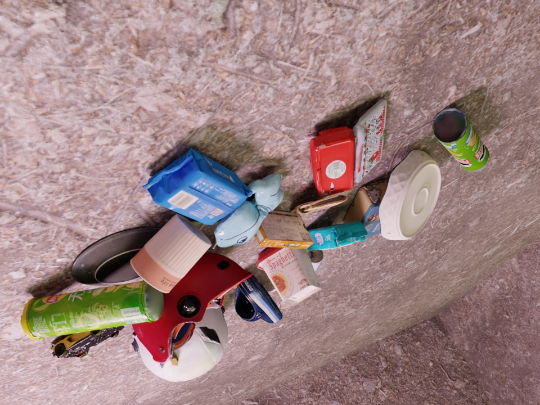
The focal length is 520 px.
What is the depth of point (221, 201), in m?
0.884
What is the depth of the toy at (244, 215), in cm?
88.8
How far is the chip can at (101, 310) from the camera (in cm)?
85.3
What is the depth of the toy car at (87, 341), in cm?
106.5
